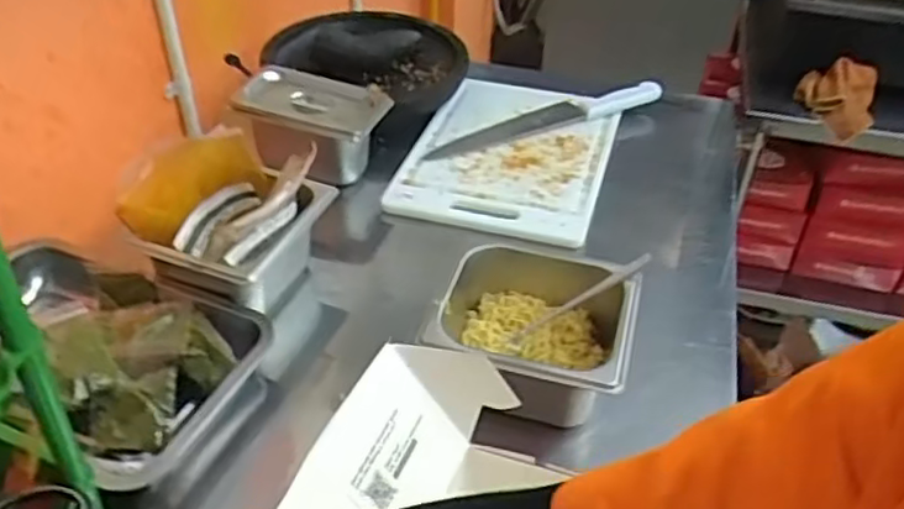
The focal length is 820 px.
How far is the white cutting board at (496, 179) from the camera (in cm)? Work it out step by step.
Endpoints: (416, 141), (604, 177)
Physical size ≈ 25.2 cm
Size in the image = sqrt((604 - 416)^2 + (177 - 141)^2) = 191 px
Distance from the camera = focal length * physical size / size in the image = 820 * 25.2 / 191 = 108.2 cm
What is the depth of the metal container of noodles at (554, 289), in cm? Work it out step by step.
Endpoints: (434, 303), (631, 342)
Physical size ≈ 18.5 cm
Size in the image = sqrt((631 - 434)^2 + (342 - 303)^2) = 201 px
Distance from the camera = focal length * physical size / size in the image = 820 * 18.5 / 201 = 75.5 cm
